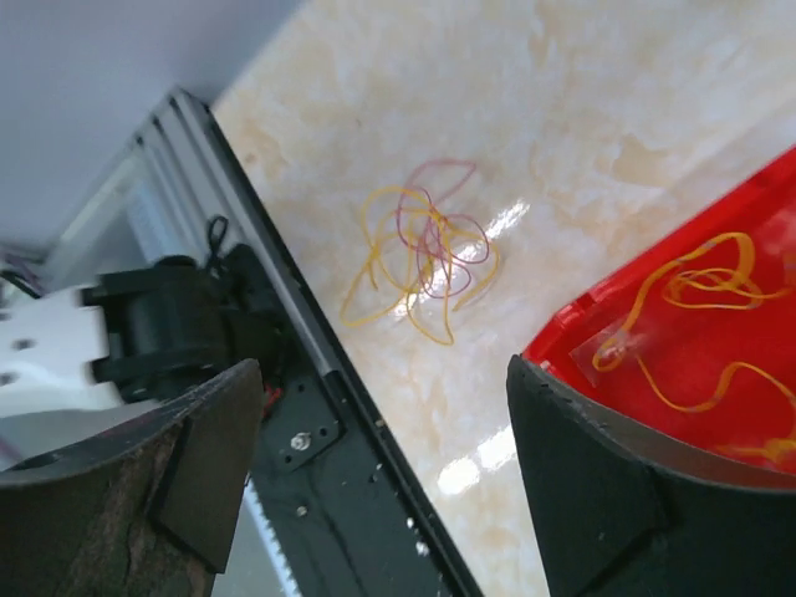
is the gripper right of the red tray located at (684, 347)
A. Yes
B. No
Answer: B
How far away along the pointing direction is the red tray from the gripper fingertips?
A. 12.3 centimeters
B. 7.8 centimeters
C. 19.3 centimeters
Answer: B
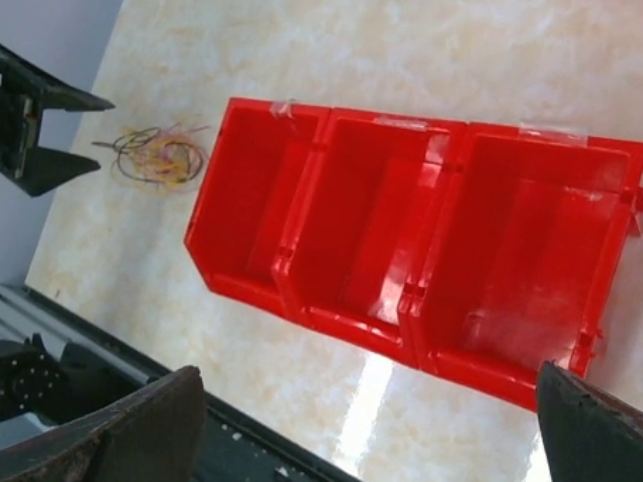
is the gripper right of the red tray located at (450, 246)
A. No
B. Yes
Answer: A
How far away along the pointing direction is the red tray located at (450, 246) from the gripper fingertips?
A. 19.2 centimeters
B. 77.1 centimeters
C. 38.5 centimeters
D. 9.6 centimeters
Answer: A
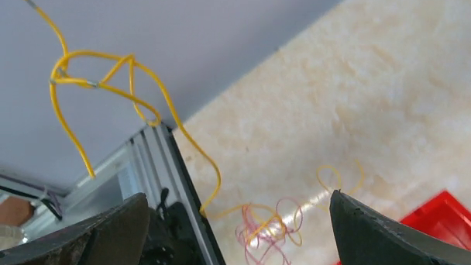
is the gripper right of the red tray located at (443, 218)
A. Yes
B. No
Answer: B
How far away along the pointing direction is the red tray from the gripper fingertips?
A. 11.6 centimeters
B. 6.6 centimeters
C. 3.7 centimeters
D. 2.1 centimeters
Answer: B
